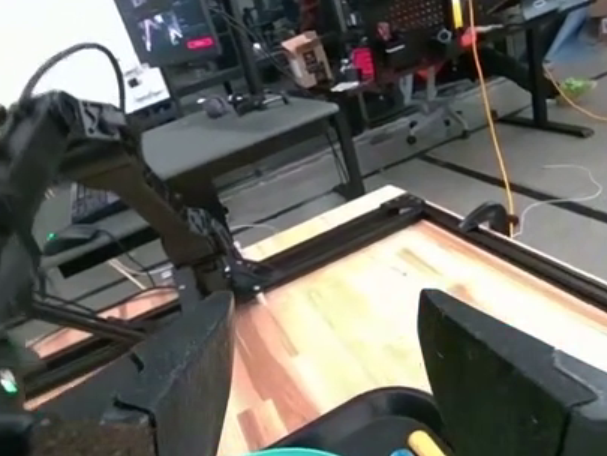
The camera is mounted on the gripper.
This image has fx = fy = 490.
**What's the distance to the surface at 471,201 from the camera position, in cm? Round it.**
roughly 276 cm

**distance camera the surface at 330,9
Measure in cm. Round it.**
roughly 346 cm

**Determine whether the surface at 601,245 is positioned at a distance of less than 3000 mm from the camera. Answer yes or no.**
yes

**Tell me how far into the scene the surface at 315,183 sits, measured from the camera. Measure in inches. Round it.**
roughly 142 in

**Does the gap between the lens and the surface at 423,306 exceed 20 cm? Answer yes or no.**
no

